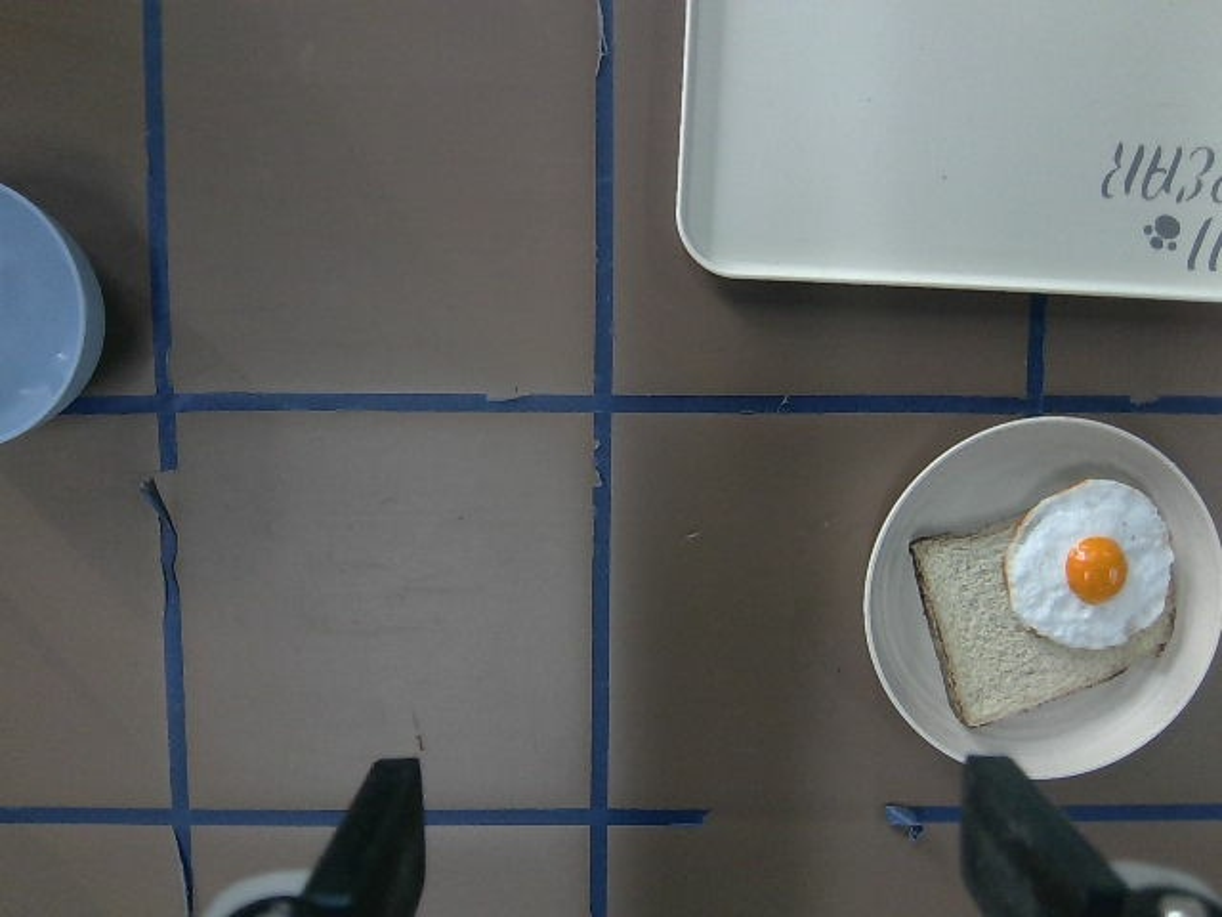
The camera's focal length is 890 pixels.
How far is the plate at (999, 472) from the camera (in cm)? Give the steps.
Real size: about 19.9 cm
Edge pixels: (1043, 417), (1043, 778)
Apparent size = 778 - 417 = 361 px
Depth = focal length * real size / apparent size = 890 * 19.9 / 361 = 49.1 cm
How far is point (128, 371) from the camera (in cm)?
48.4
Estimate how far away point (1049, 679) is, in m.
0.49
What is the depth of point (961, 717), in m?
0.49
